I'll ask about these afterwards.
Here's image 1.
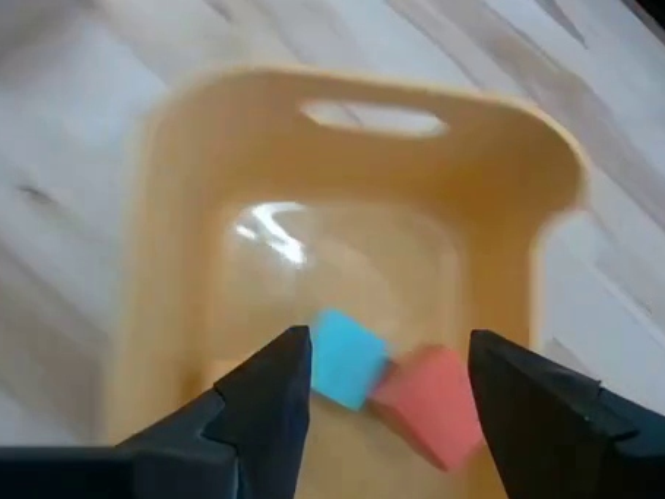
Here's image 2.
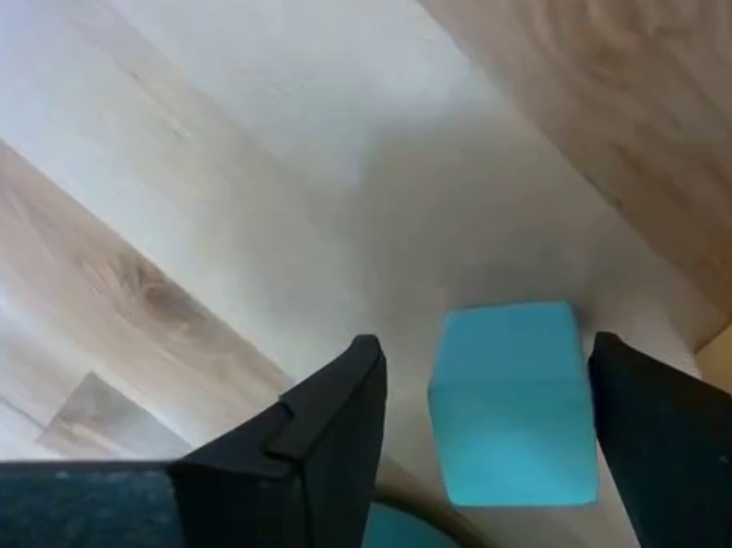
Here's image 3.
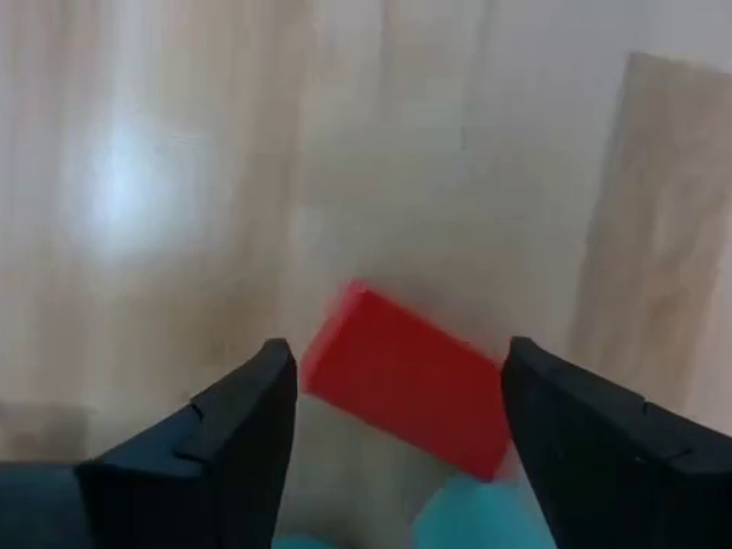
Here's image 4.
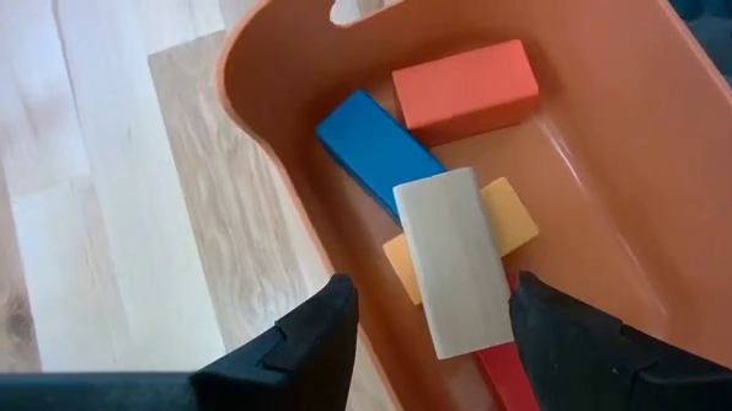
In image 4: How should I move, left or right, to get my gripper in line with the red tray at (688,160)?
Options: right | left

right

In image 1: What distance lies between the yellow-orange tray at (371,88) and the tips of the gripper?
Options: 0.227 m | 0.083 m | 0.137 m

0.083 m

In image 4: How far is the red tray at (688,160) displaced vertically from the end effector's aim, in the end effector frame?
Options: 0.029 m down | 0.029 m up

0.029 m up

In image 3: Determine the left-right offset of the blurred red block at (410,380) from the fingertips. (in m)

0.005 m to the right

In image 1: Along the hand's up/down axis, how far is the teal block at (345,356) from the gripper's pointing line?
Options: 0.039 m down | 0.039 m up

0.039 m down

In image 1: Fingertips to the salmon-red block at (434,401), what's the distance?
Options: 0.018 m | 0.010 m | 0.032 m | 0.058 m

0.058 m

